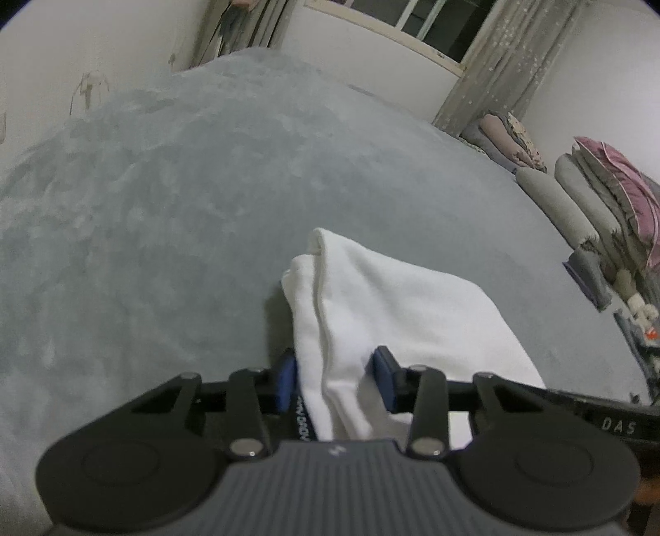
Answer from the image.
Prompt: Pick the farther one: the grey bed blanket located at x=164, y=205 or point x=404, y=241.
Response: Point x=404, y=241.

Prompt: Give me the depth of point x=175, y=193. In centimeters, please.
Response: 20.1 centimeters.

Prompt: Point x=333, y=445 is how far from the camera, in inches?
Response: 2.5 inches.

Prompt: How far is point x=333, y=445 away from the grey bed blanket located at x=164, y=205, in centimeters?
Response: 19.5 centimeters.

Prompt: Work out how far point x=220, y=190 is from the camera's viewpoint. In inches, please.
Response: 9.0 inches.

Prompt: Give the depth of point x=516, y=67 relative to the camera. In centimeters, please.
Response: 179.5 centimeters.

